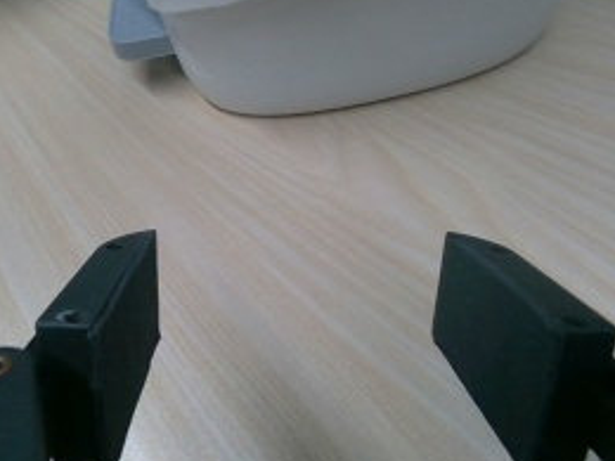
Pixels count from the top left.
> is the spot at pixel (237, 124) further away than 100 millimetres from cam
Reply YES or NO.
YES.
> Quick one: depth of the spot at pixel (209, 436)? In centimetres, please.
14.8 centimetres.
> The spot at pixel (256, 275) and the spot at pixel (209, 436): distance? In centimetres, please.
5.7 centimetres.
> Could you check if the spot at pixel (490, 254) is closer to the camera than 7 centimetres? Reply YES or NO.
NO.
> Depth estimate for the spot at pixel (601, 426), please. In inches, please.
2.9 inches.
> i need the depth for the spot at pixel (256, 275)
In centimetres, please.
18.2 centimetres.
